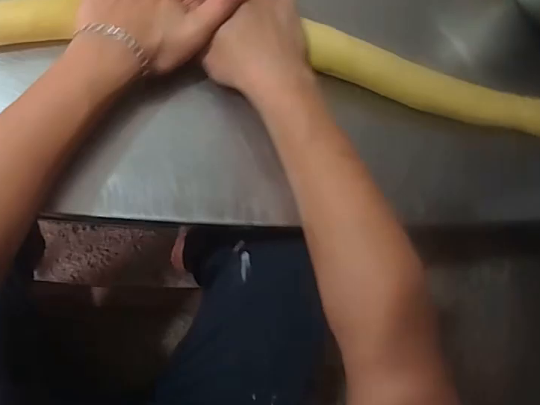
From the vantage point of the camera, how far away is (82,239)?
106.7 centimetres

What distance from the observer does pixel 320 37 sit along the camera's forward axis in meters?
0.43

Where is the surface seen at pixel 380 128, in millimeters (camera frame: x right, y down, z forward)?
(118, -72, 470)

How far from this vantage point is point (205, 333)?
51.4cm

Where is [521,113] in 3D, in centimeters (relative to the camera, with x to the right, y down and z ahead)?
(33.9, -9.3, 53.2)

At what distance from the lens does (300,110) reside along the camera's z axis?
0.37 meters

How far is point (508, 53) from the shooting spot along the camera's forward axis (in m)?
0.67

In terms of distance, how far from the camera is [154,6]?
35.4cm

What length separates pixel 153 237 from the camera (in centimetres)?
114.8

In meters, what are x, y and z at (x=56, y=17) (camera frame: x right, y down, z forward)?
(-0.180, -0.161, 0.343)

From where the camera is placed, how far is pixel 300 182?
38.6 cm

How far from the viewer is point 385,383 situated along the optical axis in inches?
13.20
